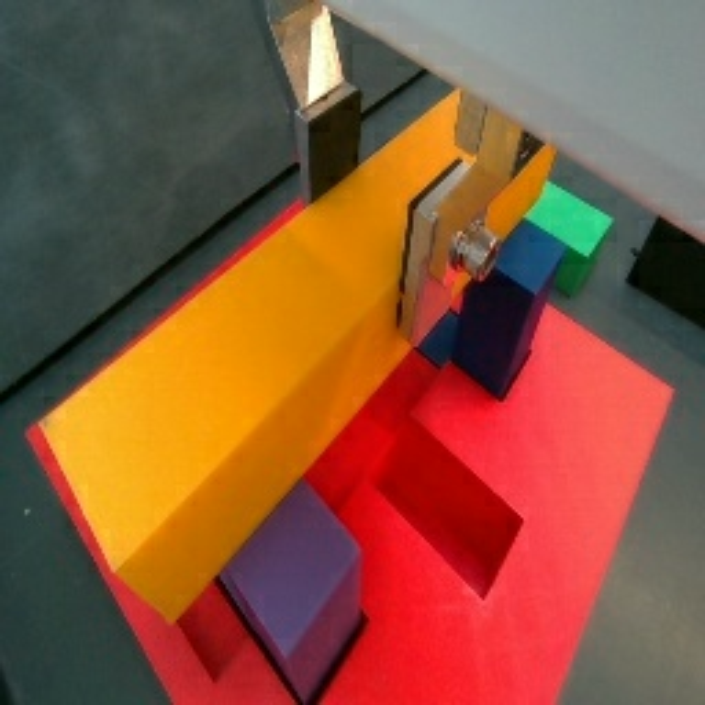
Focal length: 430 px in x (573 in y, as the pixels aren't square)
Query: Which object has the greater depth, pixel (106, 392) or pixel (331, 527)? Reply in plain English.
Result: Pixel (331, 527) is farther.
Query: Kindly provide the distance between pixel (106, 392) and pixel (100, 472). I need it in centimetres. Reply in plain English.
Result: ~1.6 cm
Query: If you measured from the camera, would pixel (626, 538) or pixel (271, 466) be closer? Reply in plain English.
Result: pixel (271, 466)
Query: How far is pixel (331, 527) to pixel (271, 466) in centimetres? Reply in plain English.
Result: About 2.6 cm apart.
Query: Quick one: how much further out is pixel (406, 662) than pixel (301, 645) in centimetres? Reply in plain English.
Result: Looks like 4.3 cm.
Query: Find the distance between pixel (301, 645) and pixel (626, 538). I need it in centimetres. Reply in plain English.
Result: Best guess: 20.6 cm.
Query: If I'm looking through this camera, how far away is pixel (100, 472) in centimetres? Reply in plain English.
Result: Roughly 9.3 cm from the viewpoint.
